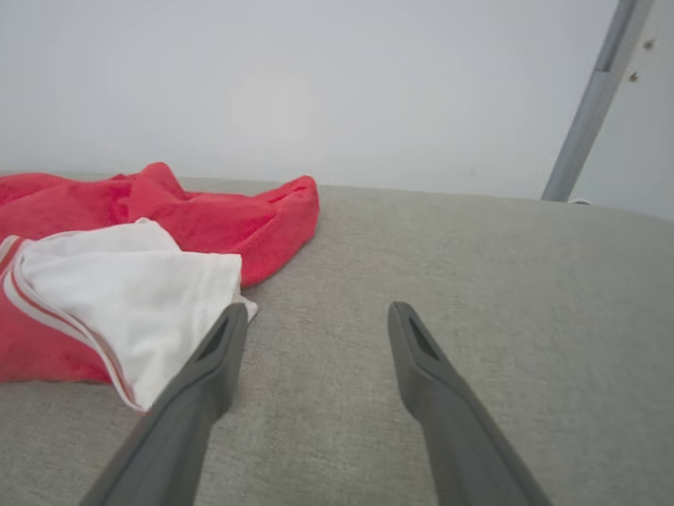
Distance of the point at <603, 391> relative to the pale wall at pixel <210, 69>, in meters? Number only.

0.545

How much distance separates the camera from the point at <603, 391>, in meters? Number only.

0.190

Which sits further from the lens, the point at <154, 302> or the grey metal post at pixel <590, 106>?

grey metal post at pixel <590, 106>

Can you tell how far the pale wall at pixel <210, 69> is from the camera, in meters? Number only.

0.480

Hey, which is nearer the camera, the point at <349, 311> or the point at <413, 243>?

point at <349, 311>

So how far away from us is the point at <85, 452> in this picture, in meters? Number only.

0.155

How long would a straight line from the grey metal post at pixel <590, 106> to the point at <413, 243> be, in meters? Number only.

0.404

